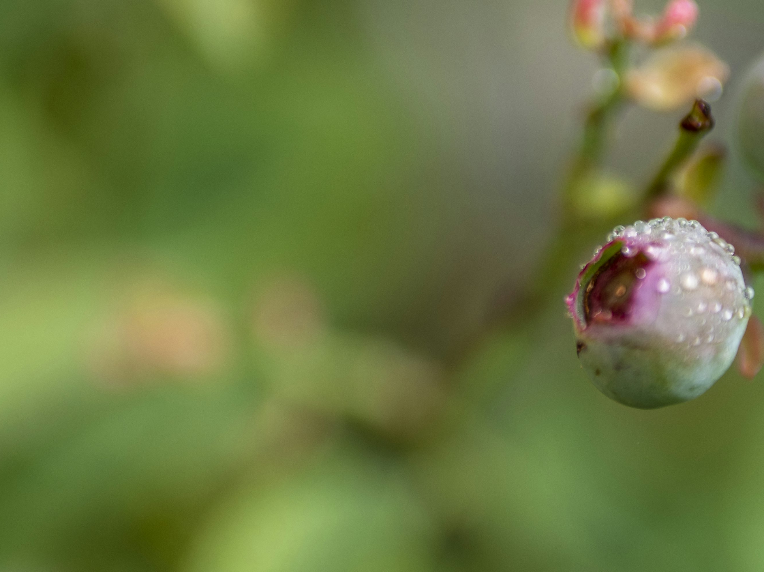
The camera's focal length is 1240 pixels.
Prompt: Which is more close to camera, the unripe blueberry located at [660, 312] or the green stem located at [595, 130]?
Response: the unripe blueberry

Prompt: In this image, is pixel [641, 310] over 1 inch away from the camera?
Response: yes

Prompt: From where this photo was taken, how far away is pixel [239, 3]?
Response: roughly 0.122 meters

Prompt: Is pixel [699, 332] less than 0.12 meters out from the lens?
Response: yes

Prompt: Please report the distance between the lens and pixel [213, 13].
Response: roughly 0.121 meters

